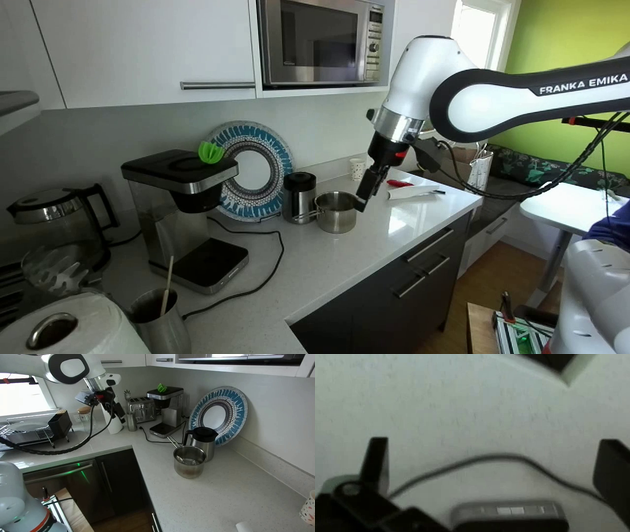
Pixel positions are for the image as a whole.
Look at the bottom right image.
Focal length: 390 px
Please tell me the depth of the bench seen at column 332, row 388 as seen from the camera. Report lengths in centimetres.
Roughly 45 centimetres from the viewpoint.
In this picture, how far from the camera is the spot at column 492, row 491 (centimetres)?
62 centimetres, roughly.
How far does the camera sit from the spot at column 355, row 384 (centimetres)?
I'd estimate 45 centimetres.
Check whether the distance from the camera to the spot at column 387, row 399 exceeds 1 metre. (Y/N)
N
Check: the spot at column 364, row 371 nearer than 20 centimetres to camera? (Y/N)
N
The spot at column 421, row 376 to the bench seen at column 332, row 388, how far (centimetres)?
Just about 11 centimetres.
